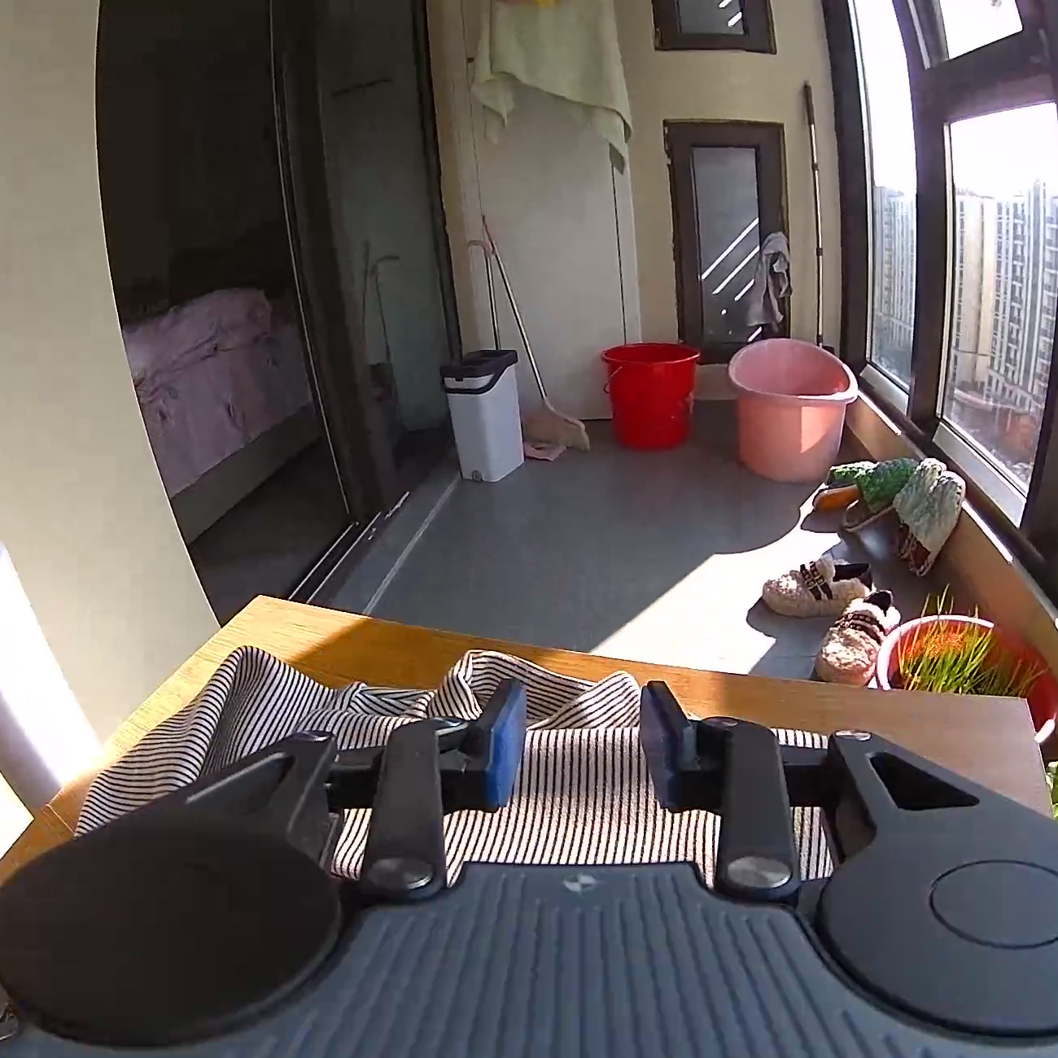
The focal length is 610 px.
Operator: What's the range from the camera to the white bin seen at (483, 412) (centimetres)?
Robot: Estimated at 185.9 cm.
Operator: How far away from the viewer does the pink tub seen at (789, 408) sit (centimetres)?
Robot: The depth is 169.1 cm.
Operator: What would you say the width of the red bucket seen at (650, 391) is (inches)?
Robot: I'd say 11.5 in.
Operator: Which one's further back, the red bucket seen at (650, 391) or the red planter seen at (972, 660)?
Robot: The red bucket is further away.
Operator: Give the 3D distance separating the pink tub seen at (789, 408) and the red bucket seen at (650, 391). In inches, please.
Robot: It's about 19.7 in.
